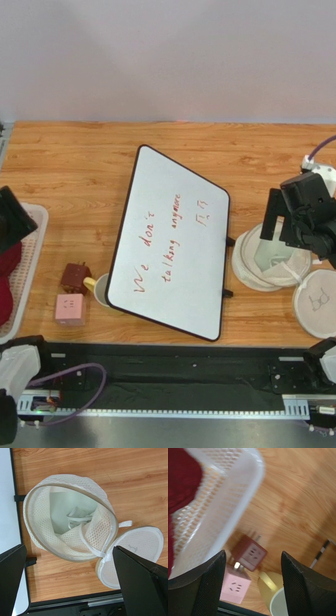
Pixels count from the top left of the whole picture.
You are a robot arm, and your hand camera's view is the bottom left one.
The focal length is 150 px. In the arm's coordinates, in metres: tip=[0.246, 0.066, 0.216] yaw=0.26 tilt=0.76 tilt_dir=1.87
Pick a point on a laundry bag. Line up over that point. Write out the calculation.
Laundry bag: at (69, 524)
Going straight down, the gripper lands at: (72, 530)
Offset right in the picture ≈ -0.007 m
Offset up in the picture ≈ 0.008 m
Picture right, in the arm's axes = (cos(yaw), sin(yaw)) = (cos(0.26), sin(0.26)) = (0.966, 0.257)
Picture up, in the arm's axes = (-sin(yaw), cos(yaw)) = (-0.257, 0.966)
Move = offset right * picture right + offset up * picture up = -0.007 * (0.966, 0.257) + 0.008 * (-0.257, 0.966) = (-0.009, 0.006) m
New position = tip + move = (0.246, 0.066) + (-0.009, 0.006) = (0.237, 0.072) m
Distance to move = sqrt((-0.009)^2 + 0.006^2) = 0.011 m
Lined up before moving (within 0.02 m)? 0.011 < 0.02, so yes
